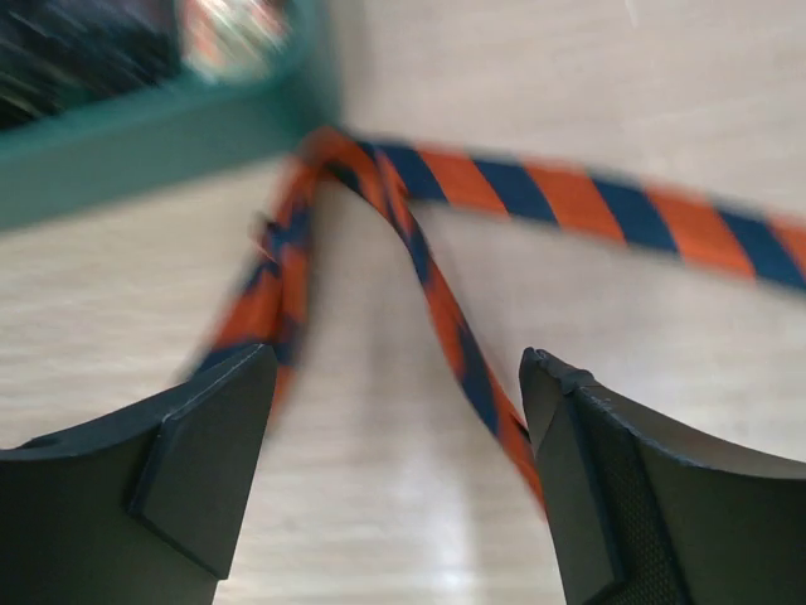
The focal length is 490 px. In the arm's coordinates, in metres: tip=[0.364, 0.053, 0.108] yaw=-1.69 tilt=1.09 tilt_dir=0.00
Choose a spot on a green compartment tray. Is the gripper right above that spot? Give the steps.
Green compartment tray: pixel (135, 144)
Going straight down, the gripper lands at: (440, 377)
Offset right in the image ≈ -0.132 m
Offset up in the image ≈ 0.104 m
Image right, in the arm's axes = (cos(yaw), sin(yaw)) = (cos(-1.69), sin(-1.69)) = (-0.119, -0.993)
Image up, in the arm's axes = (-sin(yaw), cos(yaw)) = (0.993, -0.119)
Move = offset right × image right + offset up × image up = -0.132 × (-0.119, -0.993) + 0.104 × (0.993, -0.119) = (0.119, 0.119) m
Target = tip + move = (0.364, 0.053) + (0.119, 0.119) = (0.483, 0.172) m
Length of the move = √(0.119² + 0.119²) = 0.168 m
Lined up (within 0.02 m)? 0.168 ≥ 0.02, so no
